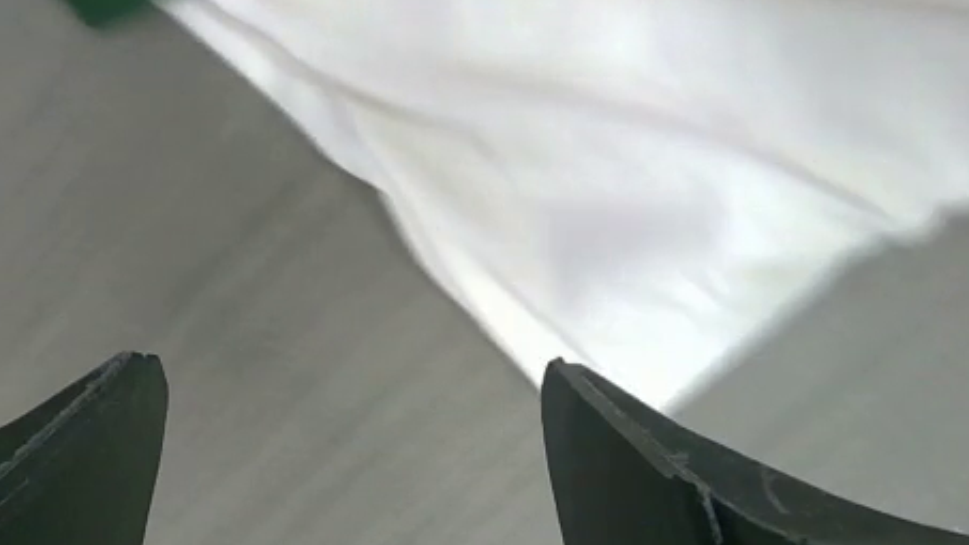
- Robot self-check: advance 100 millimeters in gripper direction; still short of the white t-shirt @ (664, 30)? Answer in JSON.
- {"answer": false}
- Give the horizontal offset in the image from the fingertips to the white t-shirt. Use mm. Answer in JSON. Use signs: + is right.
- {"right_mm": 70}
